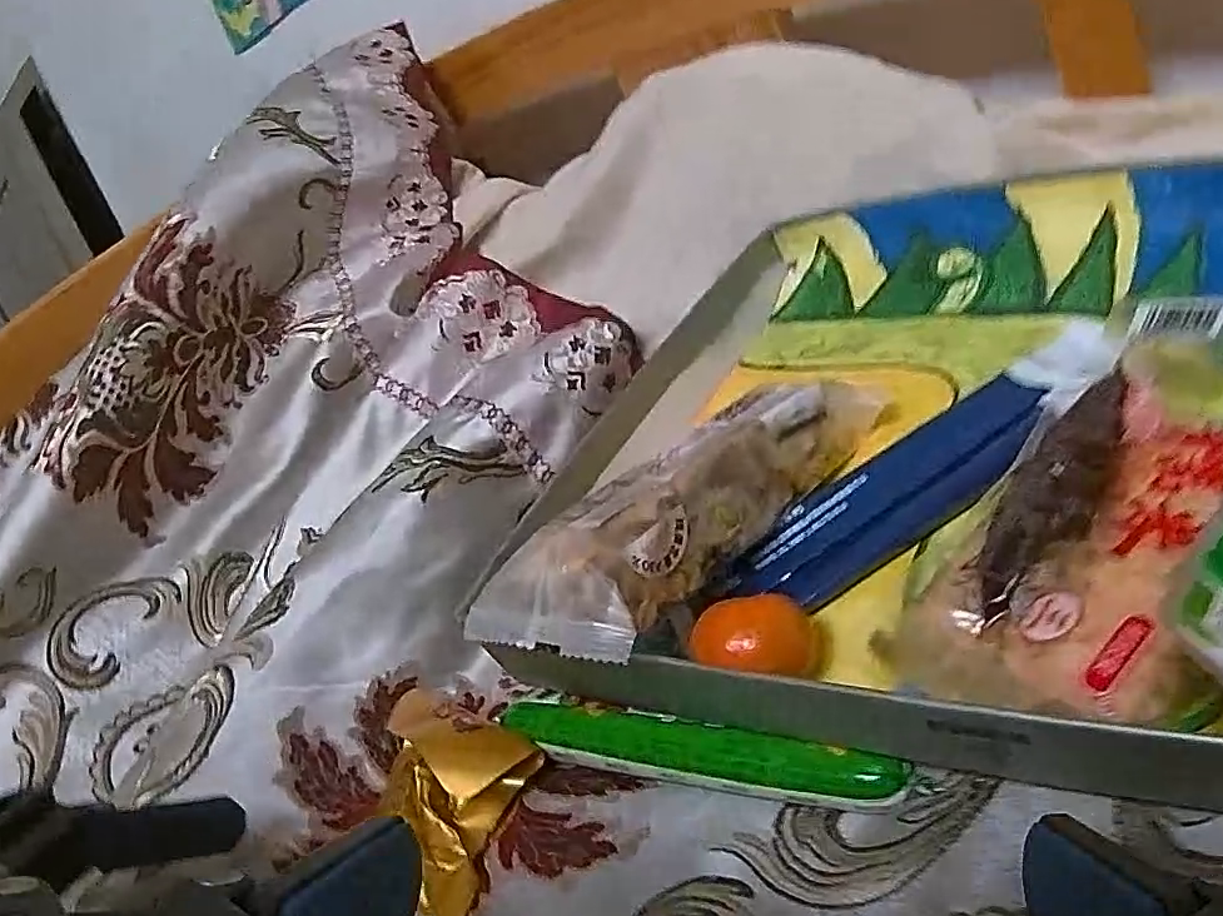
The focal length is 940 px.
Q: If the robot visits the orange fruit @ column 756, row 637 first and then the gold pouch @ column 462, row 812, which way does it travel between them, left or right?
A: Left.
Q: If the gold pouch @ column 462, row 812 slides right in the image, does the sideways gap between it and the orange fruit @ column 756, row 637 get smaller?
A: Yes.
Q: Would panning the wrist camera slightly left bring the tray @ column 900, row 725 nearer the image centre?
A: No.
